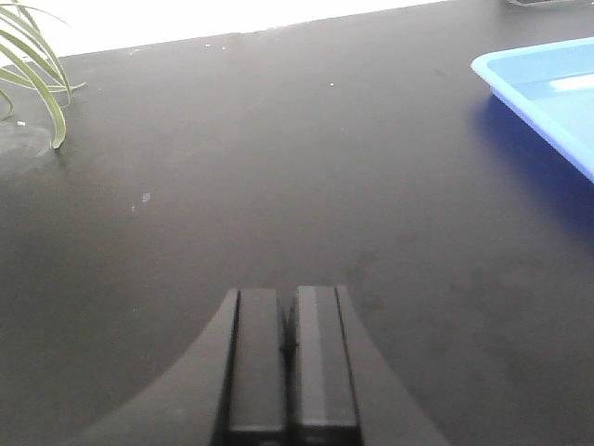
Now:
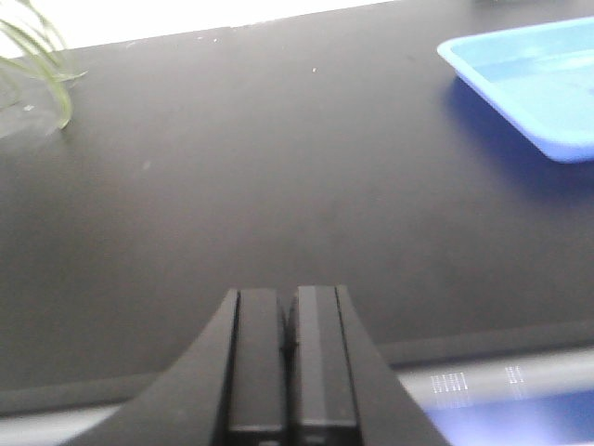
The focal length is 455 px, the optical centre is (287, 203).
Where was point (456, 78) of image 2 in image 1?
[490, 96]
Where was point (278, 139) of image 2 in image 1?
[295, 167]
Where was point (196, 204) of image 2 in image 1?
[201, 248]
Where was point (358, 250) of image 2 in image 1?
[395, 317]
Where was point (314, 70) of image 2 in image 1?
[331, 84]
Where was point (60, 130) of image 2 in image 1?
[54, 150]
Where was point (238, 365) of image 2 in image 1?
on the gripper
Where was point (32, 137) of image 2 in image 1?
[24, 157]
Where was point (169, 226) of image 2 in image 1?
[170, 275]
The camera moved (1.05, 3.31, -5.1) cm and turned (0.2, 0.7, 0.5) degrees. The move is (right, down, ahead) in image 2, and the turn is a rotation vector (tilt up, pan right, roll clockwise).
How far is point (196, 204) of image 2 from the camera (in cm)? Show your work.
Same point in image 1: (201, 248)
Lens distortion: small
Without the rotation = (201, 248) rotated by (-0.2, -0.7, -0.5) degrees = (196, 250)
Disparity in y = 250 - 204 = 46 px
Pixels from centre = 250 - 203 = 47 px
Depth = (focal length × move down - pixels from centre × move ahead) / disparity = (455 × 3.31 - 47 × (-5.1)) / 46 = (1506.05 - (-239.7)) / 46 = 1745.75 / 46 = 38.0 cm
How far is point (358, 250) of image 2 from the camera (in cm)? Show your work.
Same point in image 1: (395, 317)
Lens distortion: small
Without the rotation = (395, 317) rotated by (-0.2, -0.7, -0.5) degrees = (390, 317)
Disparity in y = 317 - 250 = 67 px
Pixels from centre = 317 - 203 = 114 px
Depth = (focal length × move down - pixels from centre × move ahead) / disparity = (455 × 3.31 - 114 × (-5.1)) / 67 = (1506.05 - (-581.4)) / 67 = 2087.45 / 67 = 31.2 cm
